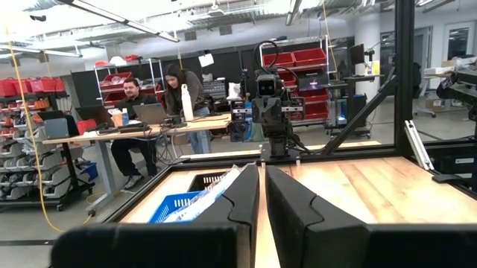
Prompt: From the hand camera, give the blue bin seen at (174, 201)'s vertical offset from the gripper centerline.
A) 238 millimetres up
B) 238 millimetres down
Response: B

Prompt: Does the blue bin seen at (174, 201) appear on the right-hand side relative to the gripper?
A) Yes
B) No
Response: B

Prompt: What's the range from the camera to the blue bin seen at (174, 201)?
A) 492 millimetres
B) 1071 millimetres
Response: A

